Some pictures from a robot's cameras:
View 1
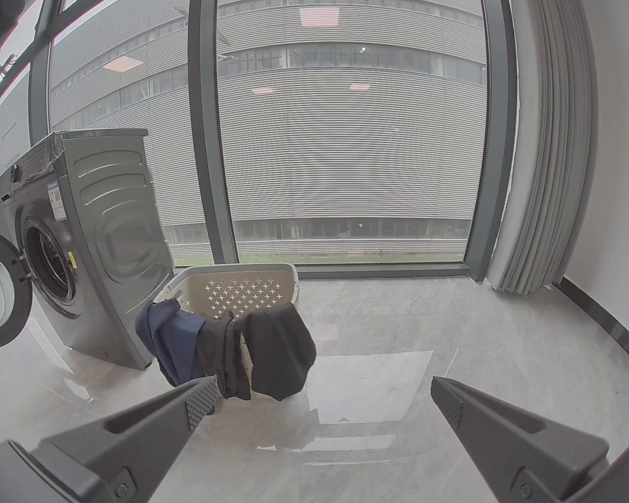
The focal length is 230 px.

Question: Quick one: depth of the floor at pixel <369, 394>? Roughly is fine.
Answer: about 25 inches

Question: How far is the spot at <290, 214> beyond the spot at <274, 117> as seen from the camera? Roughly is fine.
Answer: about 8 inches

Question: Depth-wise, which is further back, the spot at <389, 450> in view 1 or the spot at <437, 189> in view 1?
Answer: the spot at <437, 189> in view 1

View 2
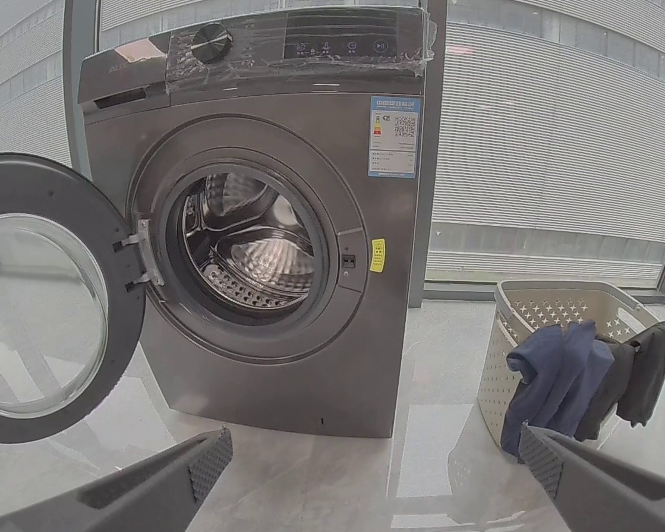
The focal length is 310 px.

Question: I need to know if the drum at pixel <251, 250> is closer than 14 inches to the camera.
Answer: no

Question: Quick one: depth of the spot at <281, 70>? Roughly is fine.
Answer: about 15 inches

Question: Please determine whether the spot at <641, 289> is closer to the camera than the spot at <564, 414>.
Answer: no

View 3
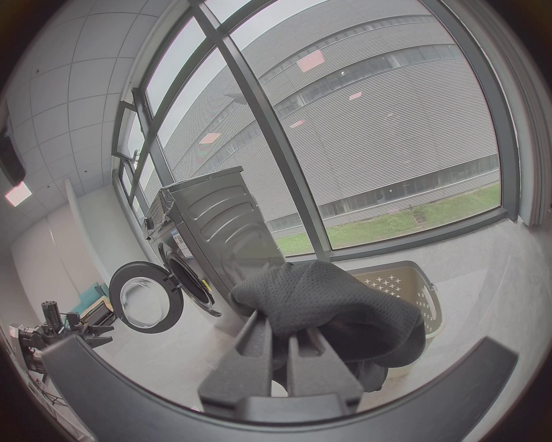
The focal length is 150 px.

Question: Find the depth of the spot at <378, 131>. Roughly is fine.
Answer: about 26 inches

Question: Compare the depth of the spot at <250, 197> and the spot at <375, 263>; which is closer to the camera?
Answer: the spot at <250, 197>

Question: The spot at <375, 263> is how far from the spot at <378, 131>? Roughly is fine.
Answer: about 32 inches

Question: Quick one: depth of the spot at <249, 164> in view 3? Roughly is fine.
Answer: about 43 inches

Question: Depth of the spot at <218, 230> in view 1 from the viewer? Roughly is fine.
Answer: about 45 inches

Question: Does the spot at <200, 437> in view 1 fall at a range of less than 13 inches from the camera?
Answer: no

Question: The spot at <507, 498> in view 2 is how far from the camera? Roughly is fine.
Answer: about 19 inches

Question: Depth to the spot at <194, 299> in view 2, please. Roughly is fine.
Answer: about 23 inches

